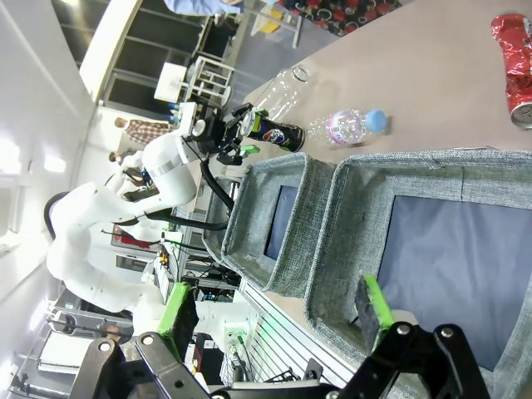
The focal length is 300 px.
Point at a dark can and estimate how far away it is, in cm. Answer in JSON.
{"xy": [287, 136], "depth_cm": 64.1}
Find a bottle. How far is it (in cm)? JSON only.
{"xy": [350, 126], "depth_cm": 43.4}
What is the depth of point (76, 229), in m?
0.65
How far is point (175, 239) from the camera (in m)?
2.32
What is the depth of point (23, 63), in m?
1.89
